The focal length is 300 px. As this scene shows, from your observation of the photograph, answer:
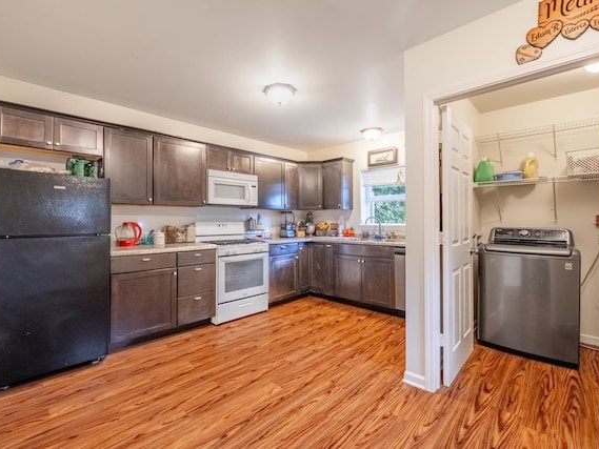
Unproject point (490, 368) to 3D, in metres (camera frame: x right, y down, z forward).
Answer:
(1.49, 1.13, 2.38)

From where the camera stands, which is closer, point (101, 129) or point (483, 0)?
point (483, 0)

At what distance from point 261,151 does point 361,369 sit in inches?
138

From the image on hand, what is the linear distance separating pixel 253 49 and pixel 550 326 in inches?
124

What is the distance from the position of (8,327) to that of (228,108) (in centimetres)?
267

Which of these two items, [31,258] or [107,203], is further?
[107,203]

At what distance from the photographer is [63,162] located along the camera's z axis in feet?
9.24

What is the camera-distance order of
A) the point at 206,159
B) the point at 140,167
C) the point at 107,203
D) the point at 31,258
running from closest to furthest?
1. the point at 31,258
2. the point at 107,203
3. the point at 140,167
4. the point at 206,159

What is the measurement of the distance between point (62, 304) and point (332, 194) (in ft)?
11.7

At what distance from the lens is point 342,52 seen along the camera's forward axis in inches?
87.7

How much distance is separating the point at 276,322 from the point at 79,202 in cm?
226

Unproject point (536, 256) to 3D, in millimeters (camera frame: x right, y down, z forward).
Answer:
(1948, 261, 2517)

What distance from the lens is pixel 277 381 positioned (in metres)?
2.16

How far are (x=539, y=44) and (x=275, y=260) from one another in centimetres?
323

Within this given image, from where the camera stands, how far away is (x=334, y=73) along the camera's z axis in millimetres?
2534

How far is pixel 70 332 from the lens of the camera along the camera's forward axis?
7.27 ft

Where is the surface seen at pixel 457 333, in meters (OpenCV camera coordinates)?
(1.19, 0.83, 2.30)

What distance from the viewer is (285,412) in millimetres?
1812

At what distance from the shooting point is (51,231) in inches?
83.9

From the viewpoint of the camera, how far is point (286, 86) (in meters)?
2.71

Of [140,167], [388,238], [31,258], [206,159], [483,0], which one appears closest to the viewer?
[483,0]

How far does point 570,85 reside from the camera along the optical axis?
2.72 metres

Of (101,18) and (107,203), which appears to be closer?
(101,18)
